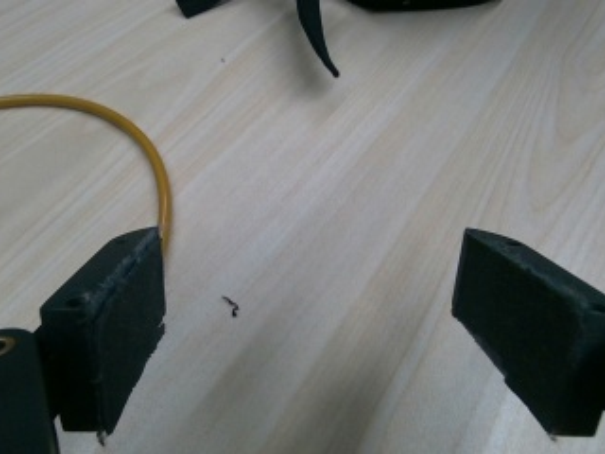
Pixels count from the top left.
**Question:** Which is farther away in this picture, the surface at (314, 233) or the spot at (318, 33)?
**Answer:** spot at (318, 33)

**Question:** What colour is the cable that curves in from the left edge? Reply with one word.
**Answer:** Yellow

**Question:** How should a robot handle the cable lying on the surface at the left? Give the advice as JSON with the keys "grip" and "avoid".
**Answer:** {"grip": "gently around the cable", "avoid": "pulling hard or bending it sharply"}

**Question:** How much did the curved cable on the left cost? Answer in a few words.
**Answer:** Can't tell from the photo

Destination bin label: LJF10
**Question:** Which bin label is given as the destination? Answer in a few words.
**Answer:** LJF10

